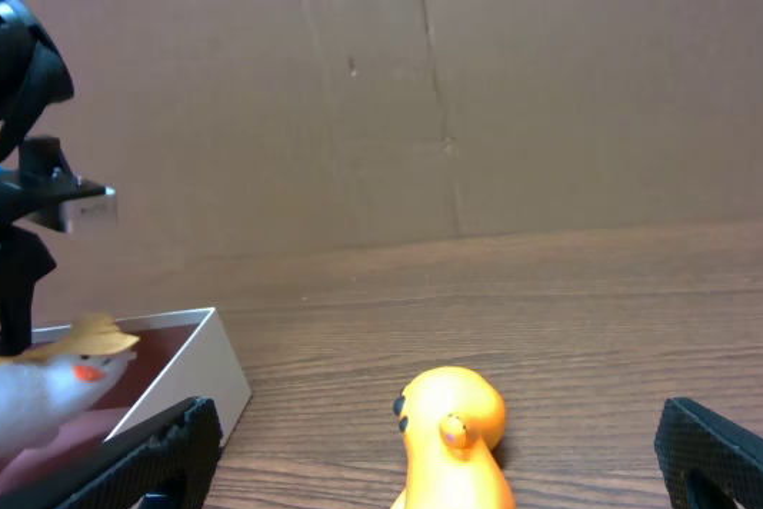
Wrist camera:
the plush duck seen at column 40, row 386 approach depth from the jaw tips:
0.173 m
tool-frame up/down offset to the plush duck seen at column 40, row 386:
Down by 0.139 m
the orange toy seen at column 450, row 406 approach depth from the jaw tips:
0.143 m
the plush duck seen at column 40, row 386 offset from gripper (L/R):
Left by 0.267 m
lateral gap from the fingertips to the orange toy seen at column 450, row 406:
Right by 0.011 m
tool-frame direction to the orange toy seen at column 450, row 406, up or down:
Down
